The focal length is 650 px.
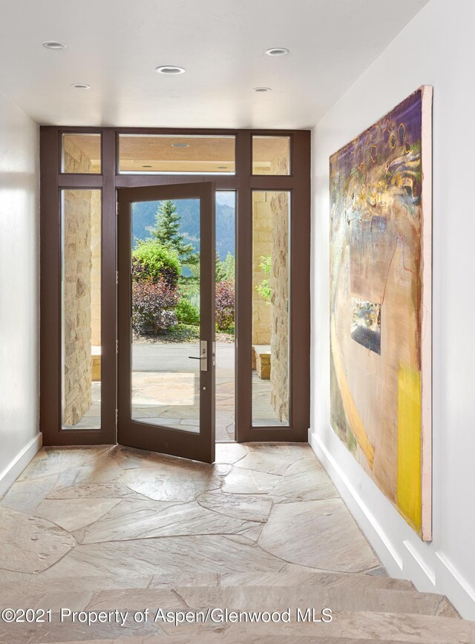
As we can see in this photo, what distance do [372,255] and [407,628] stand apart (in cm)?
198

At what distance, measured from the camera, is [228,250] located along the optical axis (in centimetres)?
869

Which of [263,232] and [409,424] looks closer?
[409,424]

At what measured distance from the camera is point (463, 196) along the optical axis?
2432 mm

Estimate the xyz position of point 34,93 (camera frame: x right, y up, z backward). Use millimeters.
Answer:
(-1356, 1529, -4344)

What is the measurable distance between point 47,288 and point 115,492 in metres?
1.96

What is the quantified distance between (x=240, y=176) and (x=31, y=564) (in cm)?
349

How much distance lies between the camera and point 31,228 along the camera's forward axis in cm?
520

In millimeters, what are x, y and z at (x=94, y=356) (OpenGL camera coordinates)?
(-1458, -352, -6637)

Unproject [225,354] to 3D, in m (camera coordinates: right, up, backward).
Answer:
(-0.17, -0.46, -9.21)

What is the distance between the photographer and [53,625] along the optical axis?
2232 millimetres

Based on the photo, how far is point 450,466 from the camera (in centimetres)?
259

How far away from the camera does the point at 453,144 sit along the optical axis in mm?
2521

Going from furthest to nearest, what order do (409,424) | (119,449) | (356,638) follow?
(119,449) > (409,424) > (356,638)

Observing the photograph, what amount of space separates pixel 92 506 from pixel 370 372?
197cm

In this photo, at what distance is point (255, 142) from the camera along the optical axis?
220 inches

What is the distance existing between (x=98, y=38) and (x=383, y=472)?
2639 mm

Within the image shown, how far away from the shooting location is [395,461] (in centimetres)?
314

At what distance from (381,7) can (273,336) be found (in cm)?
346

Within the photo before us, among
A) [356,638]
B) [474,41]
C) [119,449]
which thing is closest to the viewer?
[356,638]

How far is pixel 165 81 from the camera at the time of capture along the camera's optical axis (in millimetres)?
4047

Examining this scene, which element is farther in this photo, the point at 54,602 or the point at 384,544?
the point at 384,544
